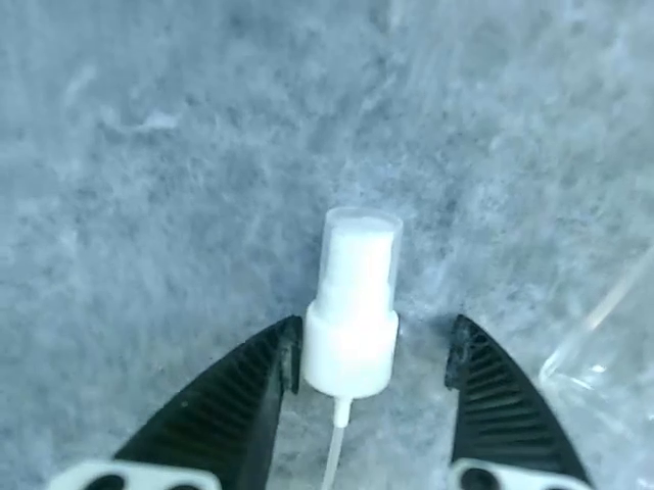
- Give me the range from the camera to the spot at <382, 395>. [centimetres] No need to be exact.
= 13
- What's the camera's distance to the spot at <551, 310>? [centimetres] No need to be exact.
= 12
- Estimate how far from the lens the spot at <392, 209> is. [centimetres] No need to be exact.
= 11
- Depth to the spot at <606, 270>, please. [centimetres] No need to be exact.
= 12
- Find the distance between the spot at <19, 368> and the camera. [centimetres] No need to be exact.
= 13
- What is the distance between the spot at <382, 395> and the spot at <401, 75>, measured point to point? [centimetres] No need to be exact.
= 8
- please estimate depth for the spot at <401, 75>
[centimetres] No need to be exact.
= 10
